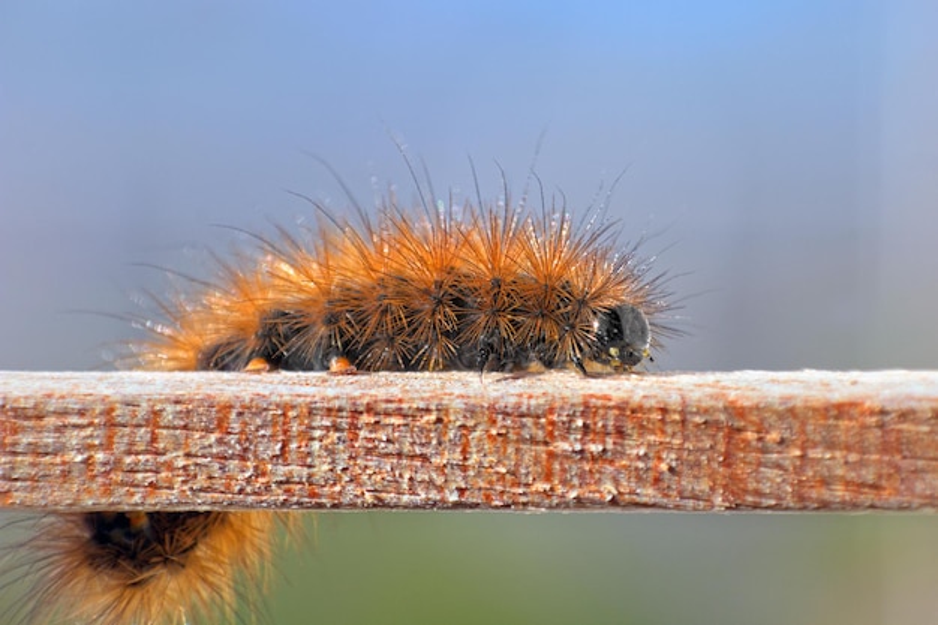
the orange caterpillar seen at x=421, y=297 range from camera = 4.1 inches.
the orange caterpillar seen at x=421, y=297 aperture needed = 0.4 inches.
the orange caterpillar seen at x=421, y=297 length estimate = 1.5 inches.
